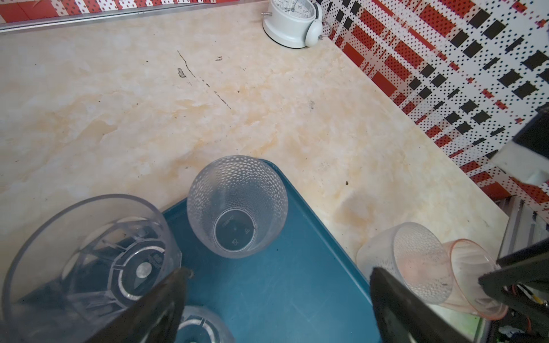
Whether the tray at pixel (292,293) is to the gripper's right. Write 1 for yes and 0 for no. 1
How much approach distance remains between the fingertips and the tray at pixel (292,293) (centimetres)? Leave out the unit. 7.7
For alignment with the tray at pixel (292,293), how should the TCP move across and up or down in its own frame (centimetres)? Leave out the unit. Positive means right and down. 1.8, 13.5
